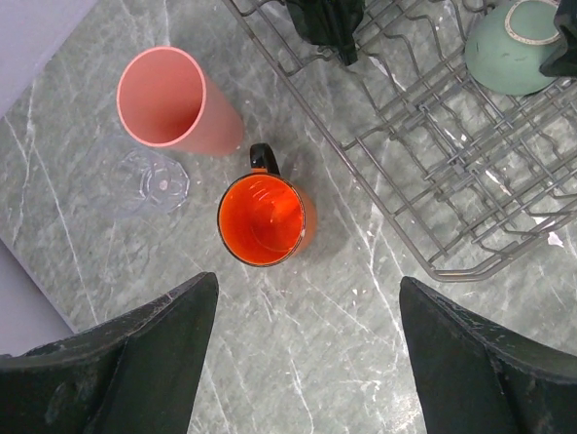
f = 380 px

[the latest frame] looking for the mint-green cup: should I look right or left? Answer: right
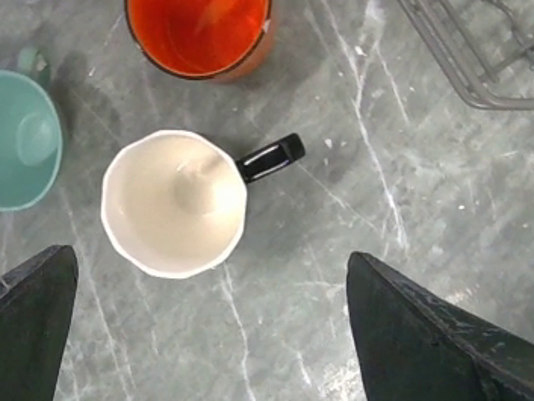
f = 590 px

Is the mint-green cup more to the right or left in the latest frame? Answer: left
